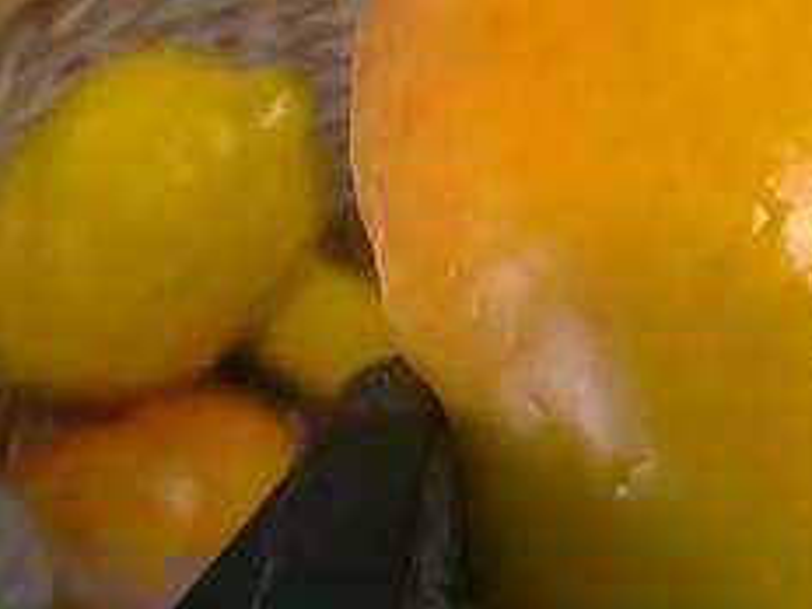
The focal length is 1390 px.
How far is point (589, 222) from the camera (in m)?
0.07
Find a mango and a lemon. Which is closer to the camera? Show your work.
Mango: at (757, 50), depth ≈ 7.4 cm
Lemon: at (148, 215), depth ≈ 25.7 cm
Comparison: 7.4 < 25.7
Answer: mango
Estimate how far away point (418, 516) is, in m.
0.07
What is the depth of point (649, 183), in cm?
7.4
